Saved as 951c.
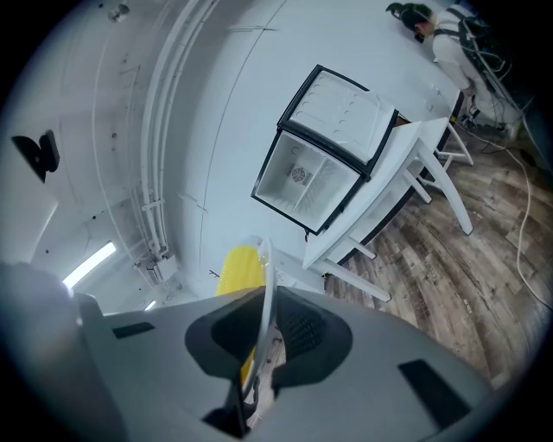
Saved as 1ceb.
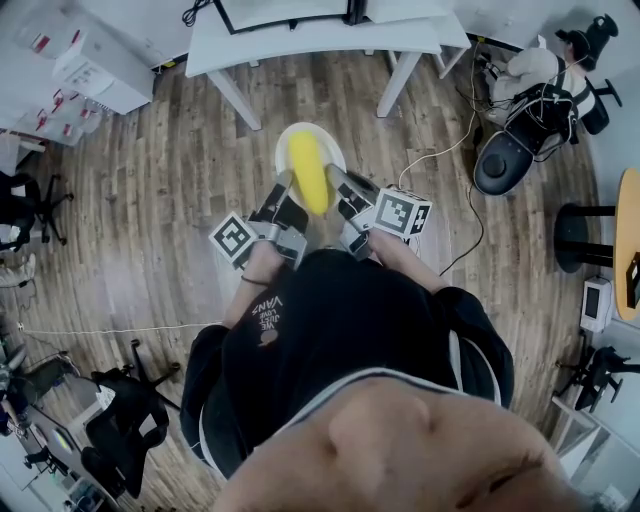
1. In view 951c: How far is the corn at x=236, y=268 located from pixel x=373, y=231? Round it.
158 cm
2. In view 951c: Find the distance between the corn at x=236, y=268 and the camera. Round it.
13 cm
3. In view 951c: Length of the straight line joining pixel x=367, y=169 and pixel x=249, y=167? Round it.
120 cm
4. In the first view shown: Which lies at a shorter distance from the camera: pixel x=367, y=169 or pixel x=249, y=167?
Pixel x=367, y=169
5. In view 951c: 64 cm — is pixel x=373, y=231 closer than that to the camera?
No
